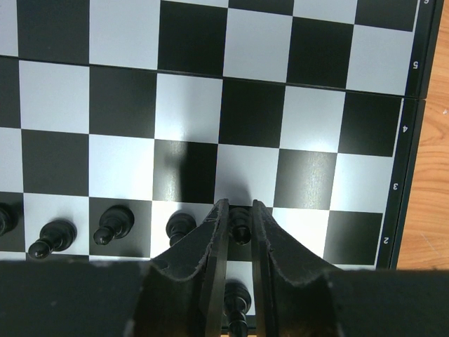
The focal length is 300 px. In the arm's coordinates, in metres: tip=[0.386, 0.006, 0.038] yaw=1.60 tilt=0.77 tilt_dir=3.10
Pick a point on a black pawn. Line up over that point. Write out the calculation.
Black pawn: pixel (58, 232)
Spot straight below the gripper: (238, 202)
Gap right in the image ≈ -0.089 m
Gap up in the image ≈ -0.013 m
Image right, in the arm's axes = (cos(yaw), sin(yaw)) = (cos(1.60), sin(1.60)) = (-0.029, 1.000)
Image up, in the arm's axes = (-sin(yaw), cos(yaw)) = (-1.000, -0.029)
Move = gap right × image right + gap up × image up = -0.089 × (-0.029, 1.000) + (-0.013) × (-1.000, -0.029) = (0.016, -0.089) m
Goal = tip + move = (0.386, 0.006) + (0.016, -0.089) = (0.402, -0.083) m
Length of the move = √(0.016² + (-0.089)²) = 0.090 m
Lined up already (within 0.02 m)? 0.090 ≥ 0.02, so no
